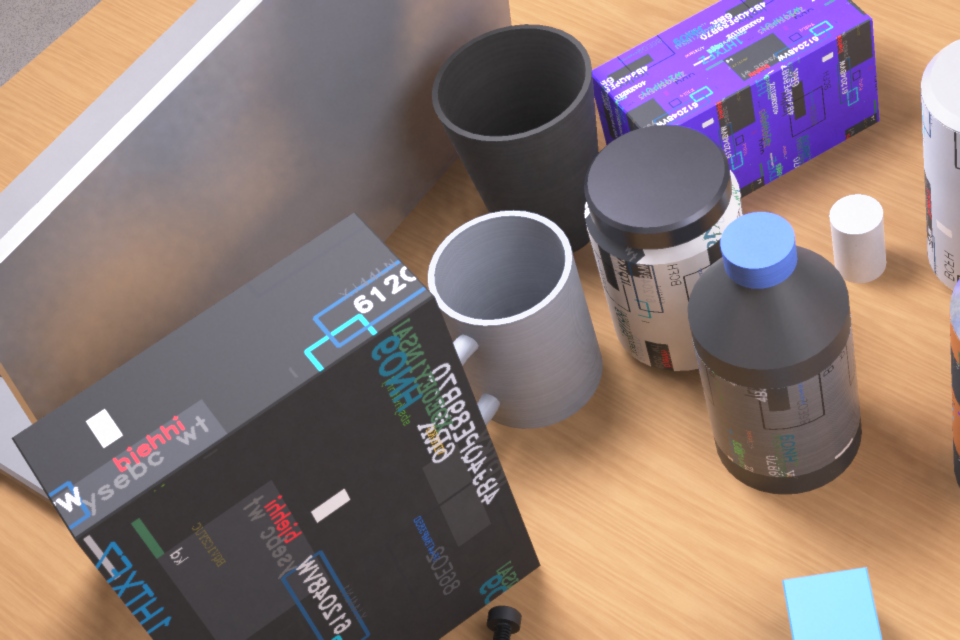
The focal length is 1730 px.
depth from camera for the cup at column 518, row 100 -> 90.0cm
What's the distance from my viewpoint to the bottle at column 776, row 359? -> 71.3cm
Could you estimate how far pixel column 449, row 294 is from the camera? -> 83.1cm
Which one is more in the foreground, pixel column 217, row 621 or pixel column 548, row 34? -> pixel column 217, row 621
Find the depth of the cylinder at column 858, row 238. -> 82.7cm
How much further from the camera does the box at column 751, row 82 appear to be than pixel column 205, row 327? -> 19.2cm
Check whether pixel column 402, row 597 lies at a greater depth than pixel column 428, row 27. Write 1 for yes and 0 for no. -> 0
